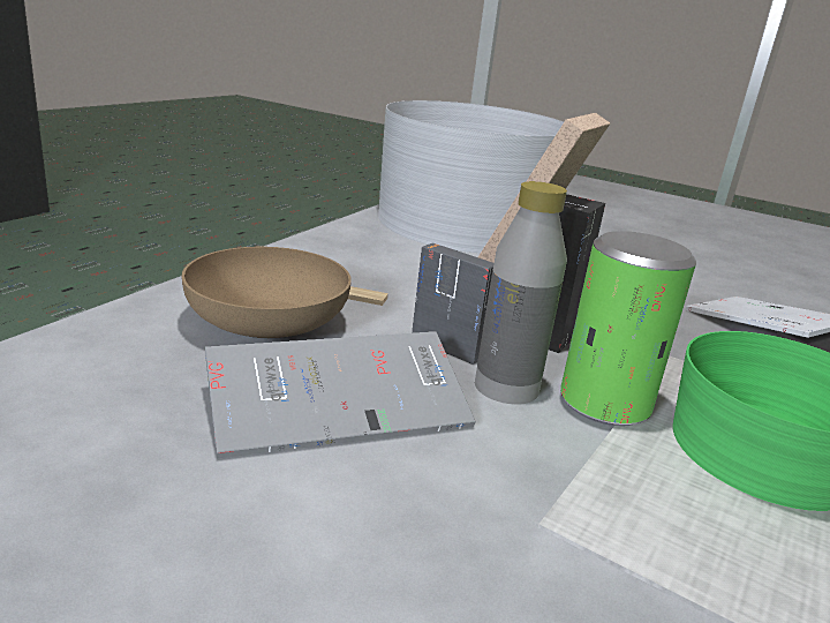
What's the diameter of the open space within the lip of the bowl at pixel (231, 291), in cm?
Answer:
12.8
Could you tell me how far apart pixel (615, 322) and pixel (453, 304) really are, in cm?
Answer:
13.4
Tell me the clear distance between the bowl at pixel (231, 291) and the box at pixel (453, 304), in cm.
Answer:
5.3
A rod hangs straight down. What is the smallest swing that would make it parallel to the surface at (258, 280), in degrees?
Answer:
49
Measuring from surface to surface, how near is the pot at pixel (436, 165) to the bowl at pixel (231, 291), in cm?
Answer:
21.3
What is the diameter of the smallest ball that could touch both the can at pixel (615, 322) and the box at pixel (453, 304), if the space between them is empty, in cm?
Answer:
6.8
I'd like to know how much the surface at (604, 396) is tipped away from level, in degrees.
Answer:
90
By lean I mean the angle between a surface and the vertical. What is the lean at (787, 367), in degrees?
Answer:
6
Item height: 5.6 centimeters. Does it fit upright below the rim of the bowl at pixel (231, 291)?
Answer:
No.
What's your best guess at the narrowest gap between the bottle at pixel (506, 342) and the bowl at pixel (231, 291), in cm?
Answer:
11.3
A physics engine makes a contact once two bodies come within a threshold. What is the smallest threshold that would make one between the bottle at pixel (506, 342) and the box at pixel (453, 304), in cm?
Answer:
1.2
